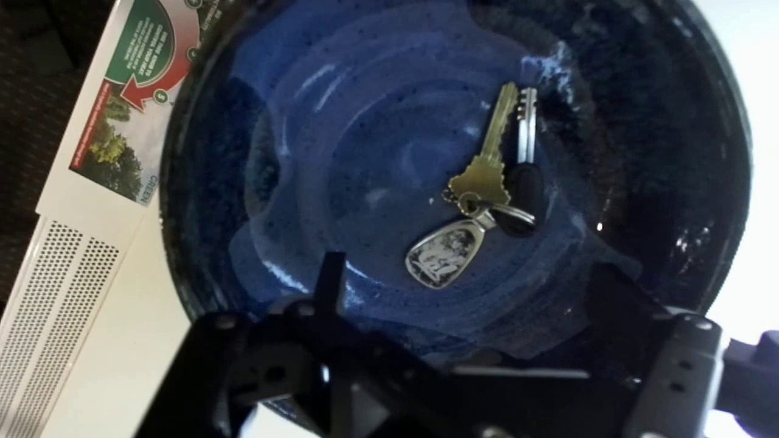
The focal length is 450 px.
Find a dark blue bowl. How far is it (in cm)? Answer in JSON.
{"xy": [331, 113], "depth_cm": 17.3}
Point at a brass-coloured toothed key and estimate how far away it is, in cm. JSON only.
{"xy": [479, 181], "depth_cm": 18.8}
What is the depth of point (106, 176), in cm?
36.4
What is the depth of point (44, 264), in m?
0.393
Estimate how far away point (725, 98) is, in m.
0.128
